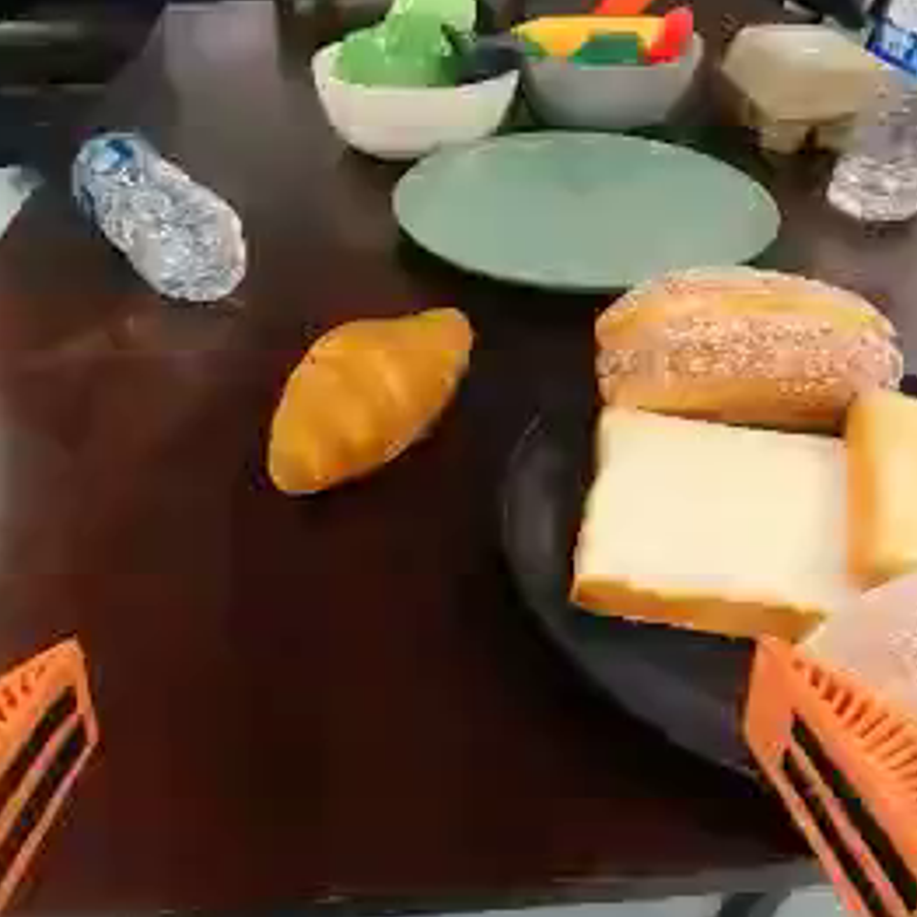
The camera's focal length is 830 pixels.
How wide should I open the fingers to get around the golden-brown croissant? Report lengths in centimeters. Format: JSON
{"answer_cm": 6.4}
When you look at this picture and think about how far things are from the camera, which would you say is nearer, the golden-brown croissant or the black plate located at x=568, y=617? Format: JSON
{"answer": "black plate"}
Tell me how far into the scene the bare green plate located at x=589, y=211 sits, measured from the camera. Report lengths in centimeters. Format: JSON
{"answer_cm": 56.8}
